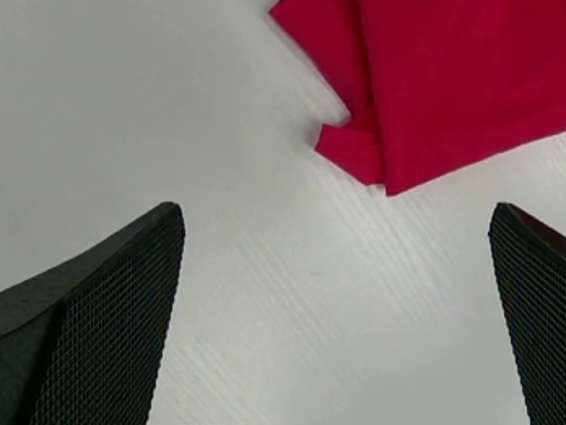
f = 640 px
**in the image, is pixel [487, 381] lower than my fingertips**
Yes

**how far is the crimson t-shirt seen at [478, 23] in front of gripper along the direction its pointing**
20.7 cm

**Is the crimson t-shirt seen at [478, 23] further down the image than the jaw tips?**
No

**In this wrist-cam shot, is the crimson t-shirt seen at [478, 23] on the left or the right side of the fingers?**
Right

